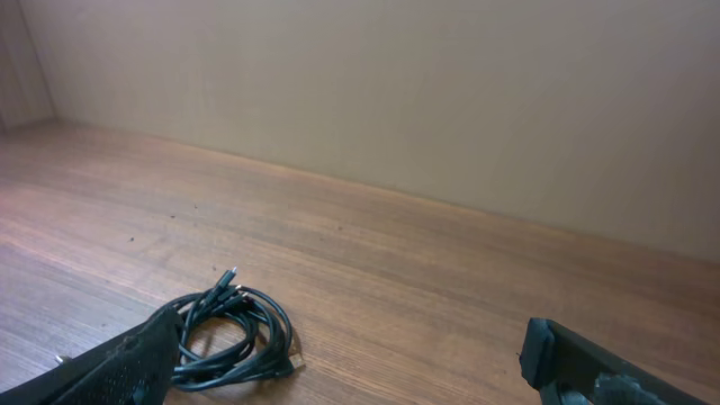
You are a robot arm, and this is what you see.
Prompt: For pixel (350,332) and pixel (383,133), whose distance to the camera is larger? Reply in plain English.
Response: I'd go with pixel (383,133).

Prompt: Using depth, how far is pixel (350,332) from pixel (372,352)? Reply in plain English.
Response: ~3.2 cm

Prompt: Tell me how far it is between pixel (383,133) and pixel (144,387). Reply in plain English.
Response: That's roughly 57.5 cm.

